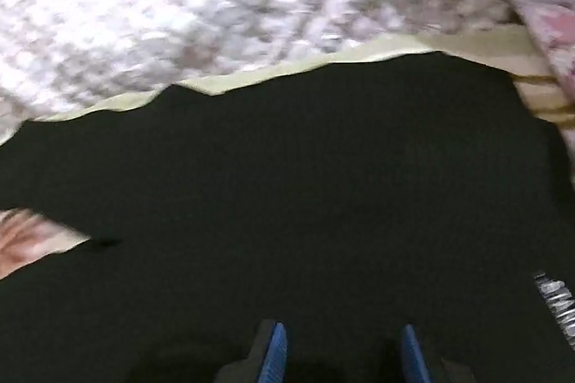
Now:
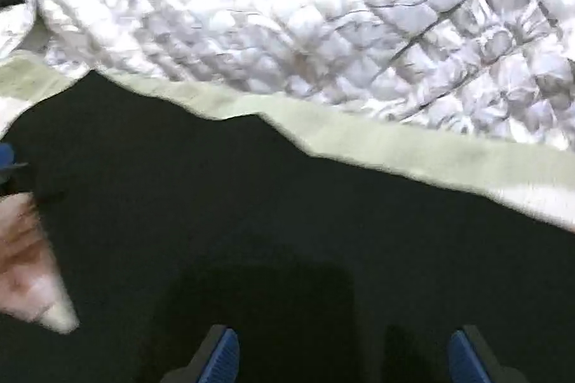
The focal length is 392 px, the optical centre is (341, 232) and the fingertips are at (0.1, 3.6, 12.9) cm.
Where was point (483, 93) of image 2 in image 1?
[318, 27]
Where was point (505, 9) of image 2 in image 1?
out of view
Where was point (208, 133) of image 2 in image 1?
[136, 117]
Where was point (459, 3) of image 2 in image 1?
out of view
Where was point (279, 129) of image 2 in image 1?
[191, 87]
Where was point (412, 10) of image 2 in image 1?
out of view
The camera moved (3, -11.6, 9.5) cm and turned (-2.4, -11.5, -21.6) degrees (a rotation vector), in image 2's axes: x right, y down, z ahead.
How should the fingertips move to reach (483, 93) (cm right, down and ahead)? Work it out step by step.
Match in image 1: (318, 27)
Lens distortion: too large to triangulate
Depth by eye ≈ 29.0 cm
Right of the camera ≈ 11.6 cm
Down from the camera ≈ -11.4 cm
From the fingertips = (right, down, depth) - fingertips = (11.6, -11.4, 29.0) - (0.1, 3.6, 12.9) = (11.5, -15.0, 16.1) cm
Between the fingers? no
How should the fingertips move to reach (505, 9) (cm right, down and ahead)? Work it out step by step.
Match in image 1: out of view, so can't triangulate
Depth by eye ≈ 24.2 cm
Right of the camera ≈ 12.4 cm
Down from the camera ≈ -16.9 cm
From the fingertips = (right, down, depth) - fingertips = (12.4, -16.9, 24.2) - (0.1, 3.6, 12.9) = (12.3, -20.5, 11.3) cm
Between the fingers? no
